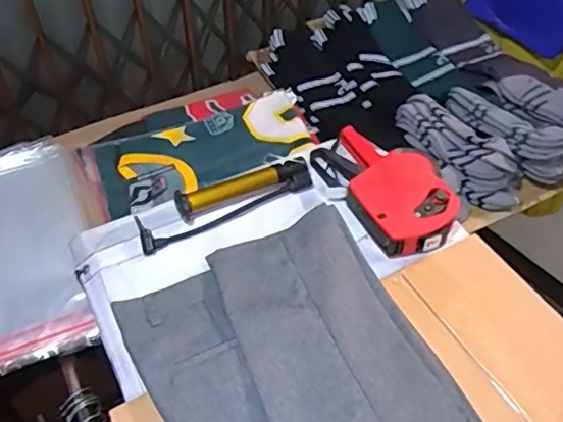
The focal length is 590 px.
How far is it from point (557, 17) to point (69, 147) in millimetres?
1076

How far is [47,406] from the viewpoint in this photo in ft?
5.254

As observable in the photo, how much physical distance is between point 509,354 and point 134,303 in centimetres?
44.1

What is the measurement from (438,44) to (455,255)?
600mm

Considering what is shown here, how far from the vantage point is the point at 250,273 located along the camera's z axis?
725 mm

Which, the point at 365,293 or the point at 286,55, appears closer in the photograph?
the point at 365,293

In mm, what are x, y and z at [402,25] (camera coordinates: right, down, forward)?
(251, -388, 1229)

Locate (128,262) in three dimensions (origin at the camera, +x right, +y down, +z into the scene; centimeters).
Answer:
(-20.2, 6.7, 76.0)

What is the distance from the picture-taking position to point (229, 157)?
1.001m

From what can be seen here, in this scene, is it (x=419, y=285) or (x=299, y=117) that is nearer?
(x=419, y=285)

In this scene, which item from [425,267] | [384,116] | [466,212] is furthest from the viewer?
[384,116]

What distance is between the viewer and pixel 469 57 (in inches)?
45.96

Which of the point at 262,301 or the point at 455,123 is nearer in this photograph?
the point at 262,301

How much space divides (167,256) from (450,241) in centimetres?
37.4

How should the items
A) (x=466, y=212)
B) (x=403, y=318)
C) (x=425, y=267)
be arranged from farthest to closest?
(x=466, y=212)
(x=425, y=267)
(x=403, y=318)

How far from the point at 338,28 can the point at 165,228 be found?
655 mm

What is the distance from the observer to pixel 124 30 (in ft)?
6.254

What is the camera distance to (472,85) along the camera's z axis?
44.55 inches

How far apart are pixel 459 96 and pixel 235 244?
507 mm

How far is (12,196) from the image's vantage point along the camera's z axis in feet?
3.180

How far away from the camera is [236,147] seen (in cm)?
102.1

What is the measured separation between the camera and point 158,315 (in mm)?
702

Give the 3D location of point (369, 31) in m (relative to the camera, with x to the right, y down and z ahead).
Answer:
(0.182, -0.375, 1.218)
